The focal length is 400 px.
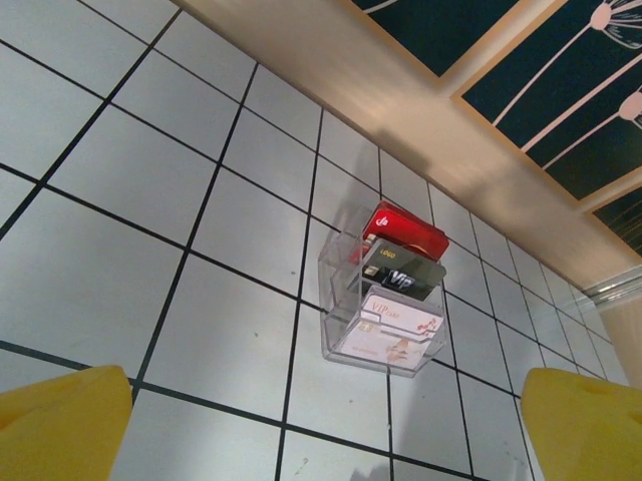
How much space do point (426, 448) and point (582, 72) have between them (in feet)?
1.65

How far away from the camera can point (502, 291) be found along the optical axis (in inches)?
22.57

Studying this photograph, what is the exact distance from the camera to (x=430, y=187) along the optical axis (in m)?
0.60

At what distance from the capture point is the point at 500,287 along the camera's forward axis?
577 millimetres

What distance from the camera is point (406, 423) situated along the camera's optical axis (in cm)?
33.4

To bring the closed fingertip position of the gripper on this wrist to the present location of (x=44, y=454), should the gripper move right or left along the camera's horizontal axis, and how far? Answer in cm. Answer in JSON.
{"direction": "left", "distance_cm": 4.8}

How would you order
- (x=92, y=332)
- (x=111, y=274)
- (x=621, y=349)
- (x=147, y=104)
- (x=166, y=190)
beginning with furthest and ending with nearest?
(x=621, y=349) > (x=147, y=104) > (x=166, y=190) > (x=111, y=274) > (x=92, y=332)

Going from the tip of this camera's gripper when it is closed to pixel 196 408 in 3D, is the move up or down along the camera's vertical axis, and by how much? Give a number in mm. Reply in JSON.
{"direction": "down", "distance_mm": 66}

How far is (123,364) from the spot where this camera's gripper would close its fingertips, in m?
0.18

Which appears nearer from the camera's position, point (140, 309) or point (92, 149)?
point (140, 309)

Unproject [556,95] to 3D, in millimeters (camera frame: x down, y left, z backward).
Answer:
(-201, -325, -538)

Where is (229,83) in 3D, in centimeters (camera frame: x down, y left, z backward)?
(-17.2, 9.7, -42.7)

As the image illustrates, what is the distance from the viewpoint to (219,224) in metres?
0.32

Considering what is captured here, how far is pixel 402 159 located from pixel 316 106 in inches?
7.04

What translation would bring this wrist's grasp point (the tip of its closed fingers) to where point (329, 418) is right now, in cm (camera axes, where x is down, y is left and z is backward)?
(9.5, -0.6, -19.7)

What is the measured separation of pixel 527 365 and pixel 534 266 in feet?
0.84

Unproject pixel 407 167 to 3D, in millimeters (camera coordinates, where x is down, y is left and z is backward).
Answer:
(-119, -141, -630)

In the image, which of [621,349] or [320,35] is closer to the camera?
[320,35]

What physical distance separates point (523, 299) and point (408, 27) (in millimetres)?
423

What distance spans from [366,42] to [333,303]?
1.146ft

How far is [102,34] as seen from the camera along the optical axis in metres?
0.35

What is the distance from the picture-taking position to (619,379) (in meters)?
0.68

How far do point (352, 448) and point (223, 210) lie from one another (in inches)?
8.28

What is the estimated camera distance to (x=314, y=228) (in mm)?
391

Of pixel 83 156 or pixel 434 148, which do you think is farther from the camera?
pixel 434 148

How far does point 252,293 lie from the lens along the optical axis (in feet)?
1.01

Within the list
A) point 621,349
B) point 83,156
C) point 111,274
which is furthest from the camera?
point 621,349
